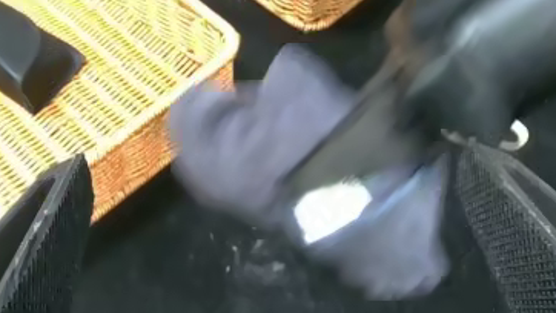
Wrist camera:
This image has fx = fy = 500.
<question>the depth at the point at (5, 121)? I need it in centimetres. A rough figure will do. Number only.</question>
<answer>38</answer>
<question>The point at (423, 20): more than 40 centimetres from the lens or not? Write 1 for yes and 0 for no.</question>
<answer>0</answer>
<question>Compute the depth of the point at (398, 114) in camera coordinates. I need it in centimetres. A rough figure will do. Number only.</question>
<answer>18</answer>
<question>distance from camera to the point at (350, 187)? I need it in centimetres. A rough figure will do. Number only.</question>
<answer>19</answer>
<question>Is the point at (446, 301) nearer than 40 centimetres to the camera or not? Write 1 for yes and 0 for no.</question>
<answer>1</answer>
